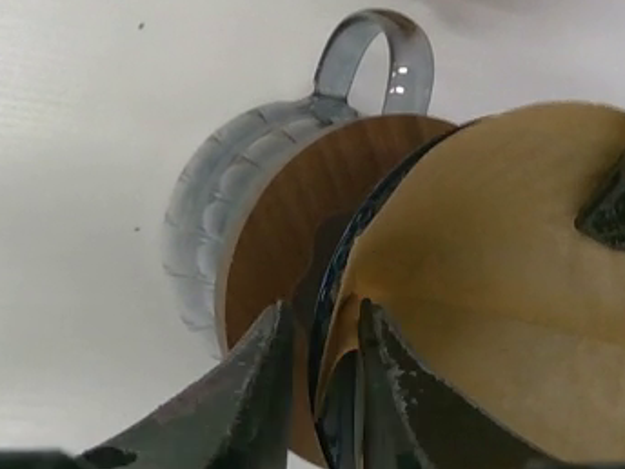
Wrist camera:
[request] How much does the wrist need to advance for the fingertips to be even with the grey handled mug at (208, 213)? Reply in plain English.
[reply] Estimated 9.7 cm.
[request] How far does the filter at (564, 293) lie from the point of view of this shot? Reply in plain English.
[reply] Roughly 17.0 cm.
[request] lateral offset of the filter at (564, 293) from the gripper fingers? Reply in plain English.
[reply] My estimate is 5.6 cm to the right.
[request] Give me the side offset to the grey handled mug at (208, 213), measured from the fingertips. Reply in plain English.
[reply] Best guess: 4.7 cm to the left.
